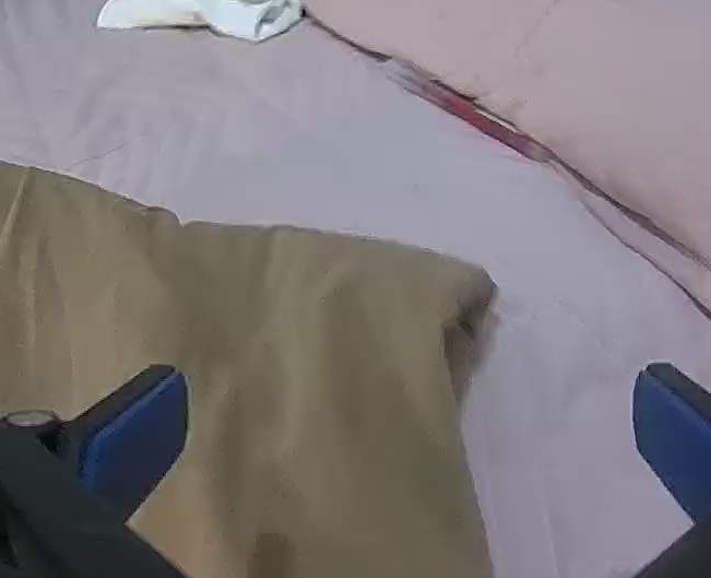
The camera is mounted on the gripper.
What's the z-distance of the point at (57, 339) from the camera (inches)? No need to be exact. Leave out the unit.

12

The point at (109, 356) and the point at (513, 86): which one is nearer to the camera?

point at (109, 356)

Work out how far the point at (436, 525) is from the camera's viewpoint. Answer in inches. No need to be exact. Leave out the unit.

9

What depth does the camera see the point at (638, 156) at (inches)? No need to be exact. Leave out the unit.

13

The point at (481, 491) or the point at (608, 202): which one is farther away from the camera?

point at (608, 202)

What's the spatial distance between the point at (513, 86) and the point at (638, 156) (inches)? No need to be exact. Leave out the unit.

4

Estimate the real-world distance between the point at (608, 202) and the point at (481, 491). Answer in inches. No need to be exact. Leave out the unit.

6

